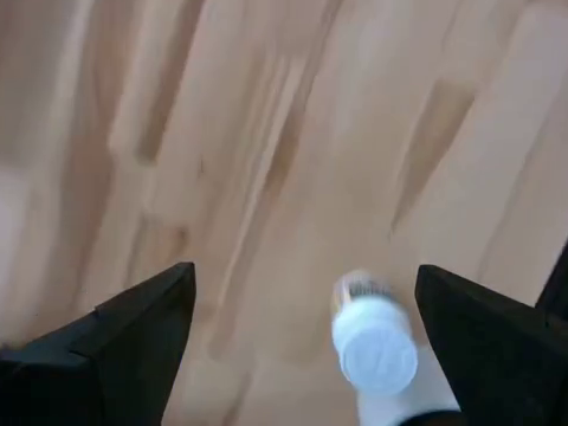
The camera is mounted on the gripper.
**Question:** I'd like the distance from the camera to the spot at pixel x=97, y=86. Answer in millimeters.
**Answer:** 327 millimeters

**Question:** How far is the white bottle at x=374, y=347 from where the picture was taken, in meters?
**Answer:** 0.254 meters

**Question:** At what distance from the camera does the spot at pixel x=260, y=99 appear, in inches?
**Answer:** 12.5 inches

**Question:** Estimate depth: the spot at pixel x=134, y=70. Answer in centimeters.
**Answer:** 32.3 centimeters

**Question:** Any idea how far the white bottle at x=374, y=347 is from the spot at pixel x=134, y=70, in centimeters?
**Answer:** 29.0 centimeters

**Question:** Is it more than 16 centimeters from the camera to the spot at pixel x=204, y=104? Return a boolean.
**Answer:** true

